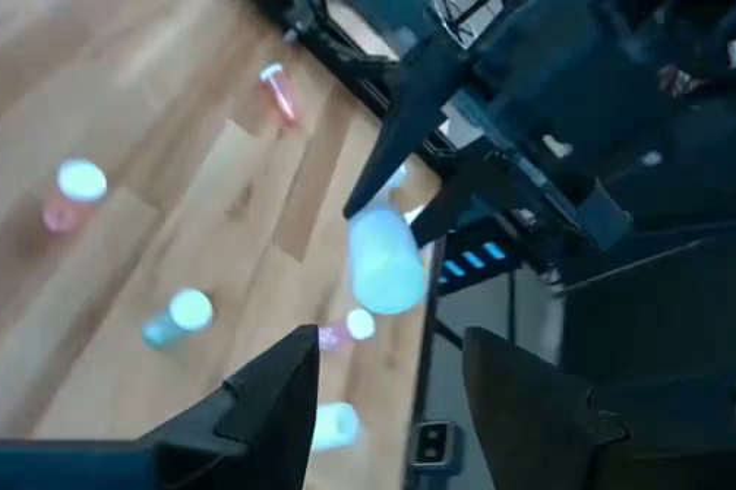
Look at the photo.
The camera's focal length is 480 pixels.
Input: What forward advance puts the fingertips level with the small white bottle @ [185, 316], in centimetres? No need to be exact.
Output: about 18 centimetres
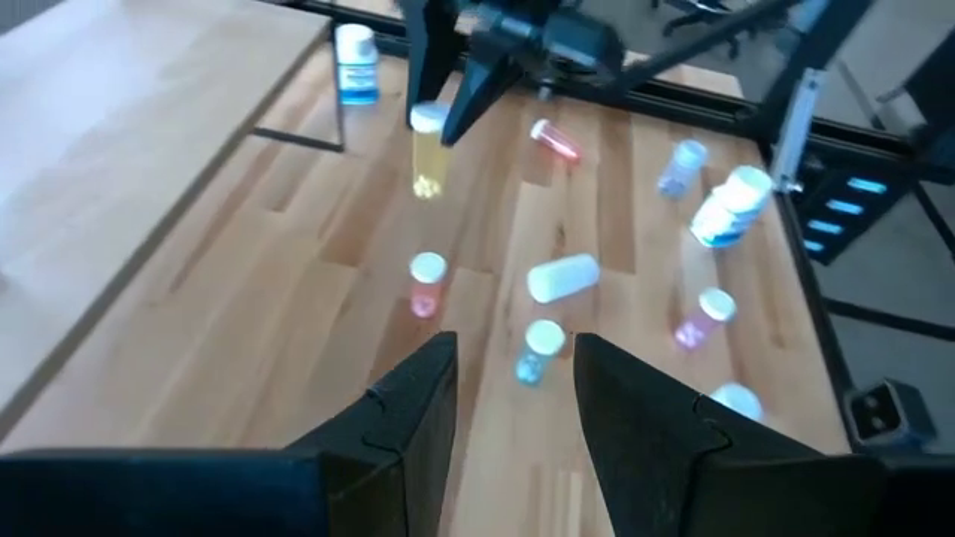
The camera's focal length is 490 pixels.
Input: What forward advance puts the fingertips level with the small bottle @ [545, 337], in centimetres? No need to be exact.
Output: about 22 centimetres
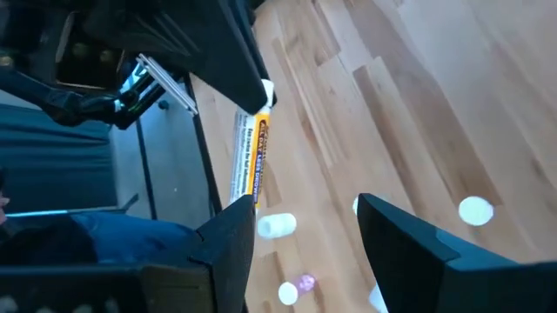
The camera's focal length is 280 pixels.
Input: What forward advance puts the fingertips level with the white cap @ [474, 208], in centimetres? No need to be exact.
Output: about 13 centimetres
